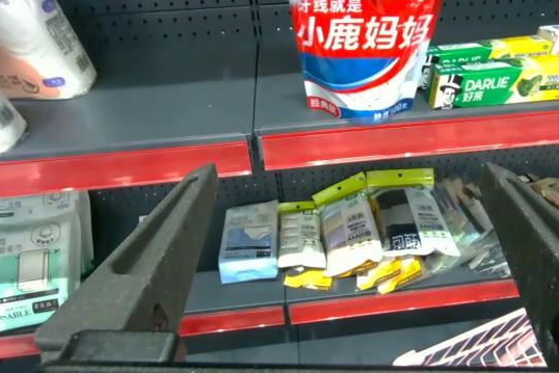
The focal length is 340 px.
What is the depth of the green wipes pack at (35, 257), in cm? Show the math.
Physical size ≈ 22.8 cm
Opposite edges: (35, 208), (35, 323)
Apparent size = 323 − 208 = 115 px
Depth = focal length × physical size ÷ apparent size = 340 × 22.8 ÷ 115 = 67.4 cm
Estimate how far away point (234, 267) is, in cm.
70.1
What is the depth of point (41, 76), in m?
0.426
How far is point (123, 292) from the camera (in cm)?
7.5
